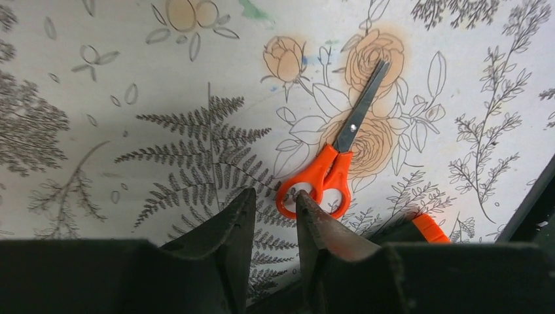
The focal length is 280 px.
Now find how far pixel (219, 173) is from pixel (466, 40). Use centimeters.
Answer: approx. 12.9 centimeters
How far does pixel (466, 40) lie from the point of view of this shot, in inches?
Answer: approx. 4.7 inches
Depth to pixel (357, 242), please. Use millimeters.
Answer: approx. 79 millimeters
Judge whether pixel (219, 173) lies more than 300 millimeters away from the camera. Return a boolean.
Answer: false
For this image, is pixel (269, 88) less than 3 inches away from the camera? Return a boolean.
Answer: false
